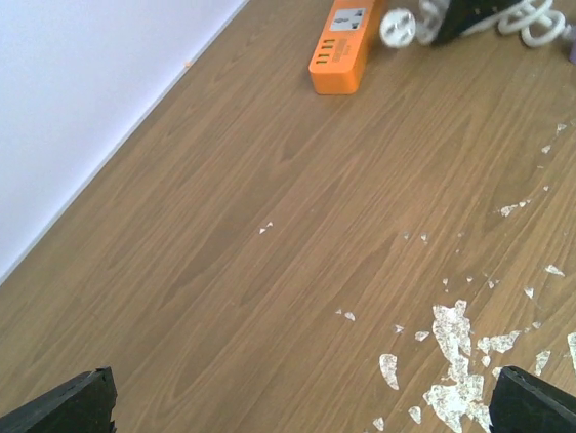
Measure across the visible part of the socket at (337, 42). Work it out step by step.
Actual size: about 5.4 cm
Endpoints: (320, 37), (367, 52)
Size in the image = sqrt((367 - 320)^2 + (52 - 37)^2) = 49 px
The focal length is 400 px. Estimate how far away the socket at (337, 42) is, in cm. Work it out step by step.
Depth = focal length * actual size / size in the image = 400 * 5.4 / 49 = 44.1 cm
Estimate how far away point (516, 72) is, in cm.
37.9
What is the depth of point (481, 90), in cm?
38.3
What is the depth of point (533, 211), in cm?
32.0
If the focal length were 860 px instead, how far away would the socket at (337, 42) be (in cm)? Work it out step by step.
Depth = focal length * actual size / size in the image = 860 * 5.4 / 49 = 94.8 cm
